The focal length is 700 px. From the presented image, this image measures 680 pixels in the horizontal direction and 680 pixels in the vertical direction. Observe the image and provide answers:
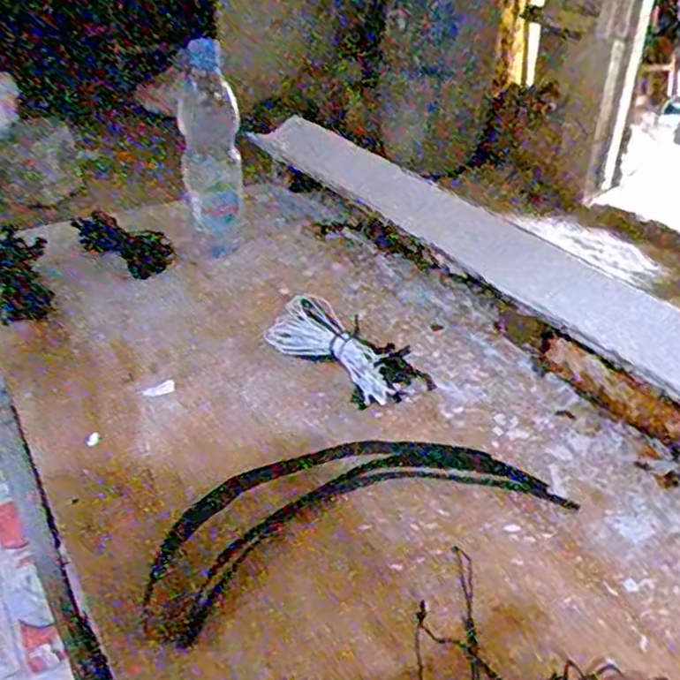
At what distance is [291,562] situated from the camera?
488mm

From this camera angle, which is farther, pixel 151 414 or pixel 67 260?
pixel 67 260

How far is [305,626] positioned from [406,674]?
0.071 m

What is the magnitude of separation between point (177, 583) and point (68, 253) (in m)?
0.436

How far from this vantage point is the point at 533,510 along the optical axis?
0.532m

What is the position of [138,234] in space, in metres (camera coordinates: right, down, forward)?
(-0.247, -0.129, 0.857)

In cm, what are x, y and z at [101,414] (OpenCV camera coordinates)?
(-20.7, 6.5, 60.6)

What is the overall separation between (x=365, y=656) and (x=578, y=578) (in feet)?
0.527

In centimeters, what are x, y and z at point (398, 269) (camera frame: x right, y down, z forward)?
(7.0, -8.3, 83.1)

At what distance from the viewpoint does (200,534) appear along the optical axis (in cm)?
51.7

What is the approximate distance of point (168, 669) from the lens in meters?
0.438

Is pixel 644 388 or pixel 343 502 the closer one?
pixel 343 502

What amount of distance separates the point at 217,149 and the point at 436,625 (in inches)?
22.01

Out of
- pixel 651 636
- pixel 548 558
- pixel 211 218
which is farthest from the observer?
pixel 211 218

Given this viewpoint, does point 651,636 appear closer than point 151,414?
Yes

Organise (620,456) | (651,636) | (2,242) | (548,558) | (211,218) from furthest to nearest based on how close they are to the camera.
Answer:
(211,218)
(2,242)
(620,456)
(548,558)
(651,636)

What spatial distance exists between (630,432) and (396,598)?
0.911 feet

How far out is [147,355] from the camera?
658 mm

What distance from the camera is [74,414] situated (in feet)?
1.979

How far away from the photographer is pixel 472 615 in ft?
1.494

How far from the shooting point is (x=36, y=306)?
2.452 ft

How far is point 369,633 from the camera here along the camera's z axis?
1.468ft
